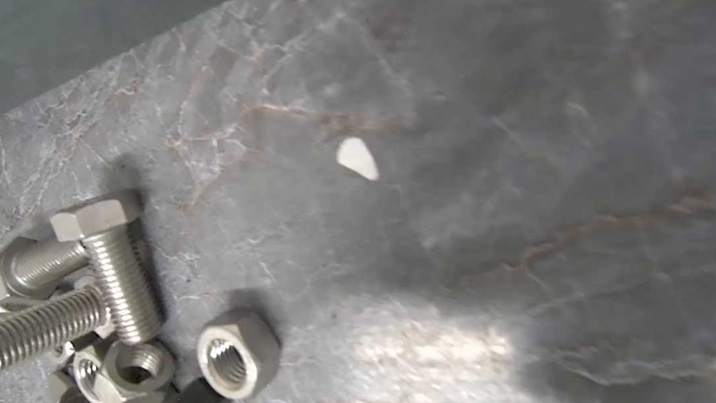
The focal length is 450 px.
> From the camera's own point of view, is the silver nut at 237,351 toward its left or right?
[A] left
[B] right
A
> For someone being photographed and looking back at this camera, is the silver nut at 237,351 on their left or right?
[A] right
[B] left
A
